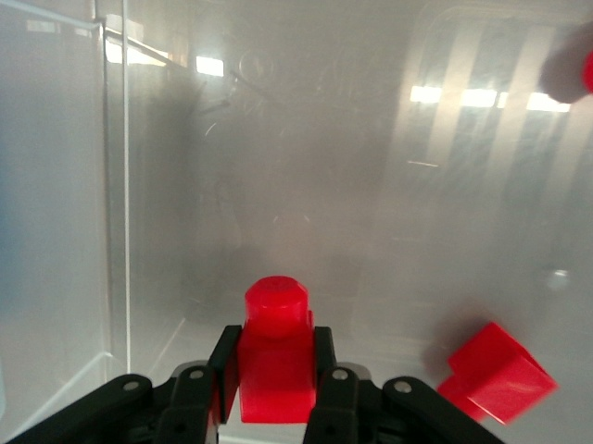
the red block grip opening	0.030 m
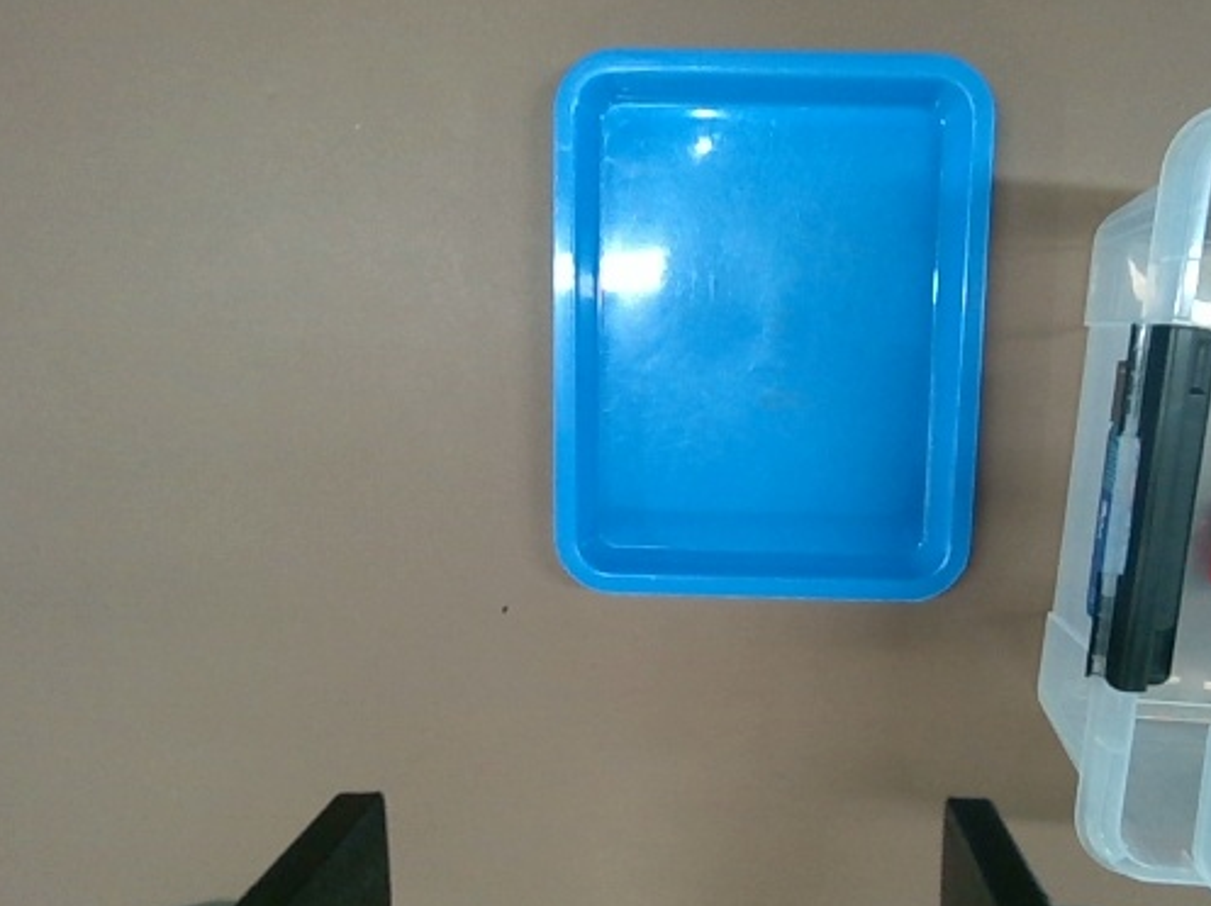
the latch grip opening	0.048 m
